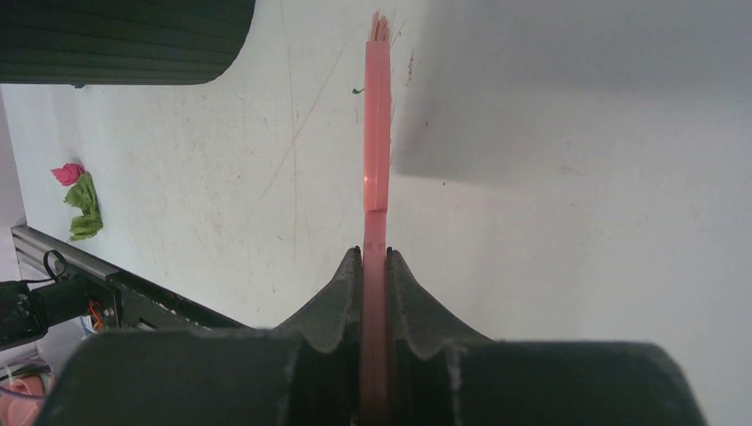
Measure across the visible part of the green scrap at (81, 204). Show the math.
Real size ≈ 8.6 cm
Endpoints: (78, 179), (87, 238)
Size in pixels = √((87 − 78)² + (238 − 179)²) = 60 px
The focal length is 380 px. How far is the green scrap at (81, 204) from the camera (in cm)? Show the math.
Distance from the camera = focal length × real size ÷ size in pixels = 380 × 8.6 ÷ 60 = 54.5 cm
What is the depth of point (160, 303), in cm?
51.2
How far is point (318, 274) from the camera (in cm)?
35.3
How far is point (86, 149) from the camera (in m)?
0.54
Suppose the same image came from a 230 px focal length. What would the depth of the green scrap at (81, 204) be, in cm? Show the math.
Distance from the camera = focal length × real size ÷ size in pixels = 230 × 8.6 ÷ 60 = 33.0 cm
